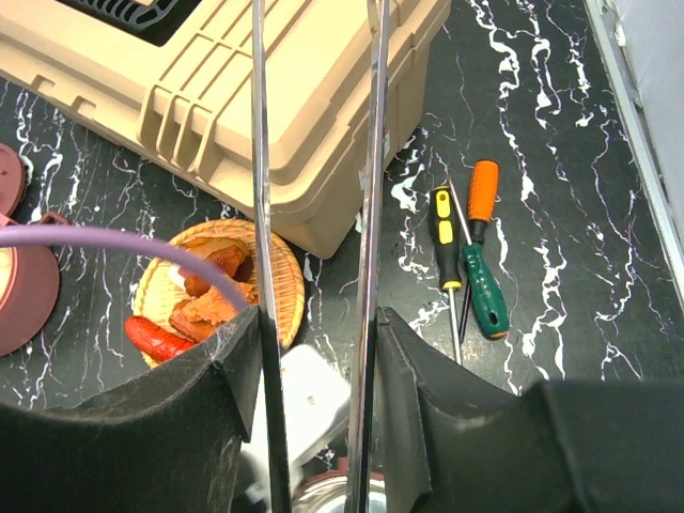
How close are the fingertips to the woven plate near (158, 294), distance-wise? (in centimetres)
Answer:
My estimate: 38.0 centimetres.
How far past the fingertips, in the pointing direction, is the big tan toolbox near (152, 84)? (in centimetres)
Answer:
20.5 centimetres in the pointing direction.
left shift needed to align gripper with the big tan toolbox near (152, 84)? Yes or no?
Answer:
yes
